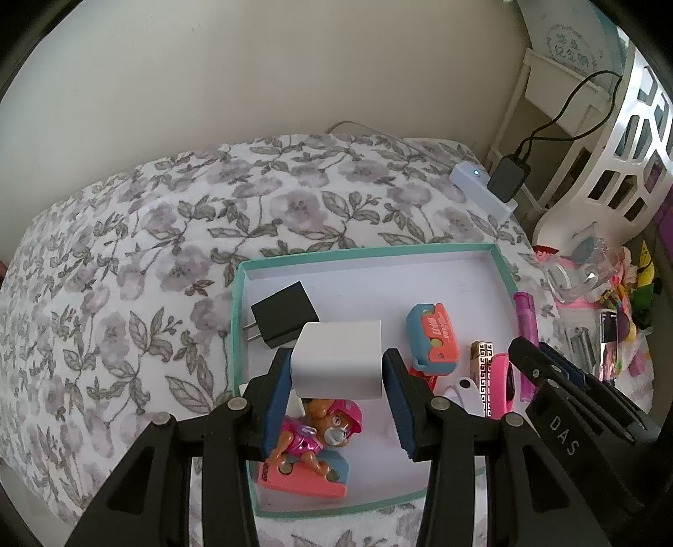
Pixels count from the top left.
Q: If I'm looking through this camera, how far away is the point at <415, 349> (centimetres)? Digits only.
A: 20.0
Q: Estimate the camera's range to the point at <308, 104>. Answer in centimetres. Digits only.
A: 39.0
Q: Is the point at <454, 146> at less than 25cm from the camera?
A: no
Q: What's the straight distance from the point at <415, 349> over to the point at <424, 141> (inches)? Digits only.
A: 16.6
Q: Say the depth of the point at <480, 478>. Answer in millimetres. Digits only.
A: 170
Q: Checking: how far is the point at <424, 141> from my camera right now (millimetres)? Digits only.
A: 425
